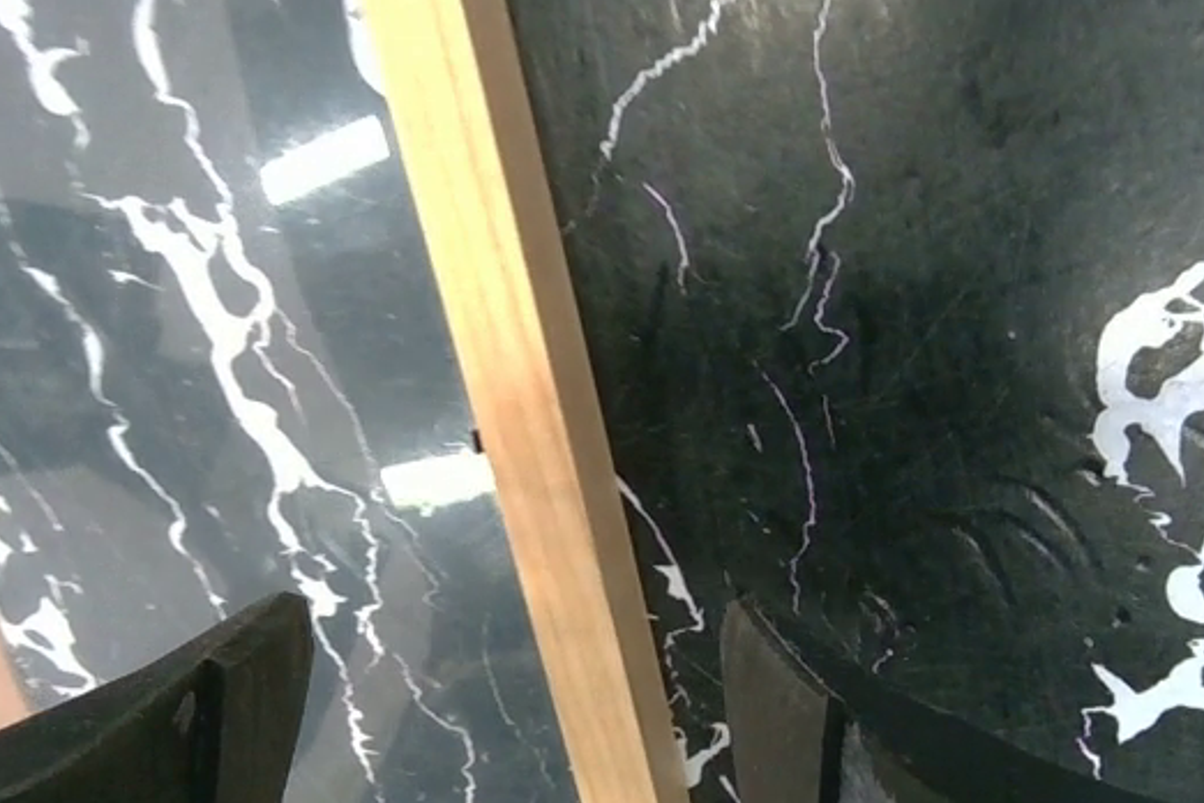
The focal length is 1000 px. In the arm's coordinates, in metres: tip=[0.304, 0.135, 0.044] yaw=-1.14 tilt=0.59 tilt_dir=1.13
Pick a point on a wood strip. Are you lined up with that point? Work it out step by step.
Wood strip: pixel (515, 386)
Going straight down, the gripper lands at: (569, 548)
Gap right in the image ≈ -0.009 m
Gap up in the image ≈ 0.027 m
Image right, in the arm's axes = (cos(yaw), sin(yaw)) = (cos(-1.14), sin(-1.14)) = (0.418, -0.909)
Image up, in the arm's axes = (-sin(yaw), cos(yaw)) = (0.909, 0.418)
Move = gap right · image right + gap up · image up = -0.009 · (0.418, -0.909) + 0.027 · (0.909, 0.418) = (0.021, 0.019) m
Target = tip + move = (0.304, 0.135) + (0.021, 0.019) = (0.325, 0.154) m
Length of the move = √(0.021² + 0.019²) = 0.028 m
Lined up (within 0.02 m)? 0.028 ≥ 0.02, so no
